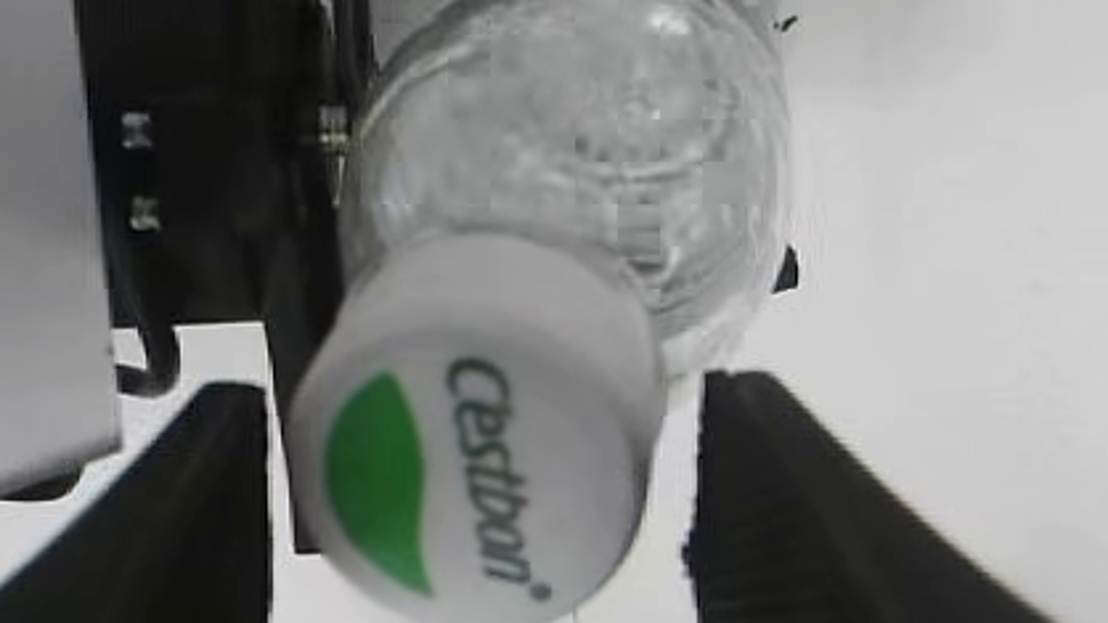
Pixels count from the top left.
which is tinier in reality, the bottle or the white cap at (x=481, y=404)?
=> the white cap
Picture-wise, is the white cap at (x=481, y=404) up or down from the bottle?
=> down
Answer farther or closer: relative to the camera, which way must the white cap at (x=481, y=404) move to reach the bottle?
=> farther
